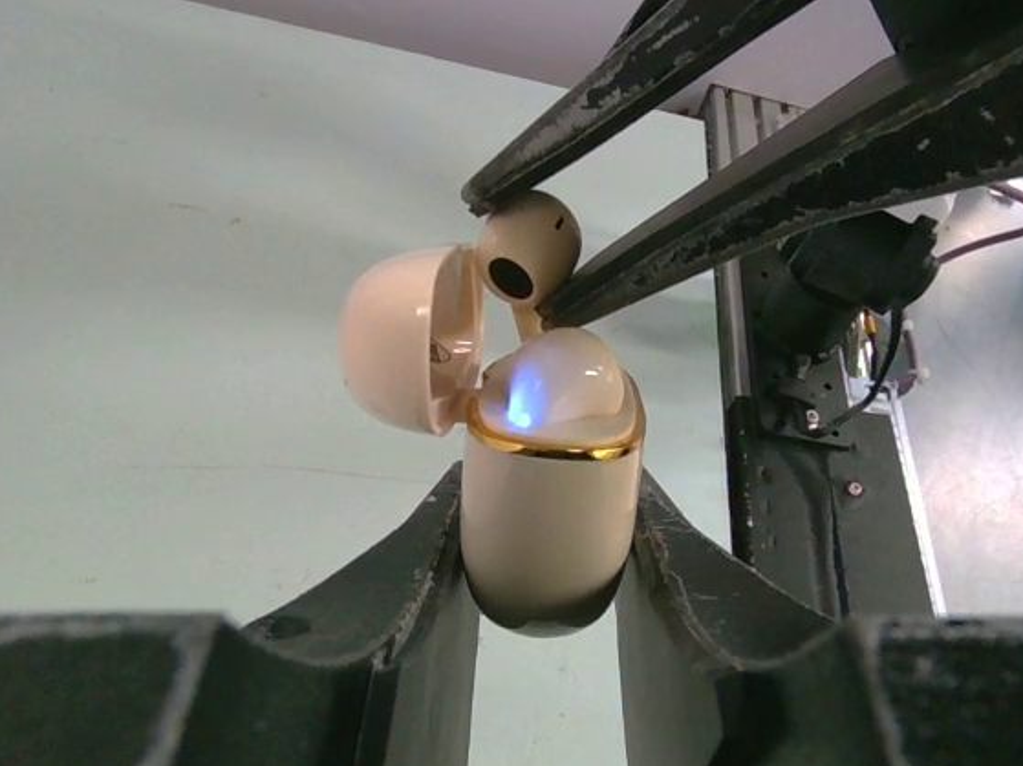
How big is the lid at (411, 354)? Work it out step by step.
Real size ≈ 2.1 cm
Edge pixels: (411, 253), (411, 428)
Size in the image = 428 - 253 = 175 px
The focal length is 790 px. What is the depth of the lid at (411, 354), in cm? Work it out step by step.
Depth = focal length × real size / size in the image = 790 × 2.1 / 175 = 9.5 cm
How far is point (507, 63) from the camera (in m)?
0.768
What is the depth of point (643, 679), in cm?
10.0
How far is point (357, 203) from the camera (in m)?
0.586
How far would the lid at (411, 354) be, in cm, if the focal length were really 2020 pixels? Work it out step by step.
Depth = focal length × real size / size in the image = 2020 × 2.1 / 175 = 24.2 cm
